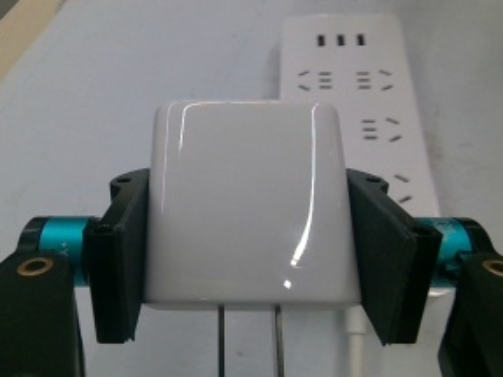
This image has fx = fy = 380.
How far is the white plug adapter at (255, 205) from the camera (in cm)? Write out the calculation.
Actual size ≈ 5.0 cm
Endpoints: (149, 205), (349, 205)
Size in pixels = 349 − 149 = 200 px
Distance from the camera = focal length × actual size / size in pixels = 380 × 5.0 / 200 = 9.5 cm
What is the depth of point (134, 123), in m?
0.301
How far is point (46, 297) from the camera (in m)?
0.063
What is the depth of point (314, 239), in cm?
9.2
